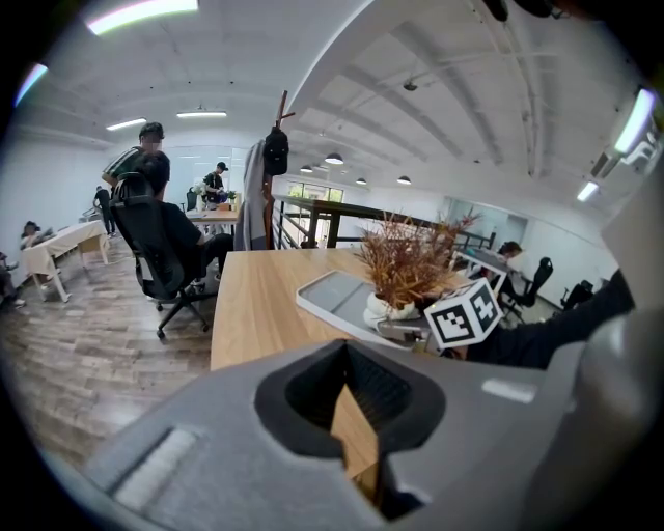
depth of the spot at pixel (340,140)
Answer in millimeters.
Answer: 4574
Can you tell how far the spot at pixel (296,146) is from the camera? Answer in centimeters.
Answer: 496.4
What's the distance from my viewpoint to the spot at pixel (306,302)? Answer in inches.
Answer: 15.0
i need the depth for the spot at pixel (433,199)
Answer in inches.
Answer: 207.1
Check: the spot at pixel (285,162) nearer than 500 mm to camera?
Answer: no
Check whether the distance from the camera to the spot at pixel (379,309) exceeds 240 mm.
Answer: yes
